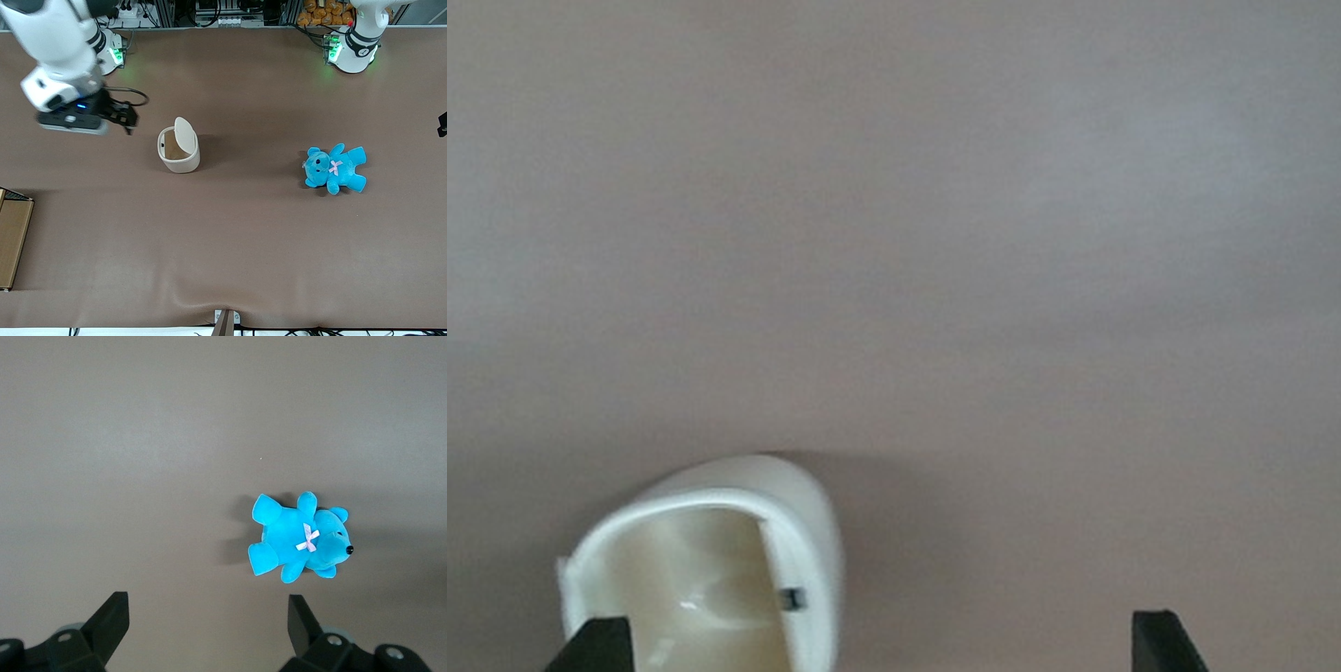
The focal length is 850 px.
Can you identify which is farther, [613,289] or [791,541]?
[613,289]

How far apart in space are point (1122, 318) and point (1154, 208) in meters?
0.07

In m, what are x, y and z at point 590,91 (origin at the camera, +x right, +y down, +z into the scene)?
(-0.196, -0.159, 0.551)

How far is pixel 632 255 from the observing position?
557mm

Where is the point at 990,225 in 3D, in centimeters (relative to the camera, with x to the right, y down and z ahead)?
(6.4, -7.2, 55.0)

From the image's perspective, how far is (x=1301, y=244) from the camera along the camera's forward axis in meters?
0.55

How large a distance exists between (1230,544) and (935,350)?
0.24m

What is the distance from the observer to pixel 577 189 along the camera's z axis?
1.822ft

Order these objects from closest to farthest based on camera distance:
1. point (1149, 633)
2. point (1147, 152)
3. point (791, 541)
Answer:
1. point (1149, 633)
2. point (791, 541)
3. point (1147, 152)

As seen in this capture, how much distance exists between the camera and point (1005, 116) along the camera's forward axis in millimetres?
544

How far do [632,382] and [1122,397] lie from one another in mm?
325

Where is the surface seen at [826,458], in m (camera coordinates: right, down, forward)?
(-0.044, 0.081, 0.563)

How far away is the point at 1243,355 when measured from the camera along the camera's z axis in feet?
1.81

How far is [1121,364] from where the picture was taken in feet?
1.82

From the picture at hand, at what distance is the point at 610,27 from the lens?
0.55 meters

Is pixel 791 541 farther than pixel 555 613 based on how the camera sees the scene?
No

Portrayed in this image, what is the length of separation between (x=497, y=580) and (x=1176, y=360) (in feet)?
1.55

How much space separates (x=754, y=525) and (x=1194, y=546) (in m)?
0.29

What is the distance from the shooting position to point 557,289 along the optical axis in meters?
0.56

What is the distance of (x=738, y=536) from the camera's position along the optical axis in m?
0.51

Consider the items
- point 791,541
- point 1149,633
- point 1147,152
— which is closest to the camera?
point 1149,633

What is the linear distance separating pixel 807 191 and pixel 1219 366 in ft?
0.98

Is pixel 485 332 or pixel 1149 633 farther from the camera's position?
pixel 485 332
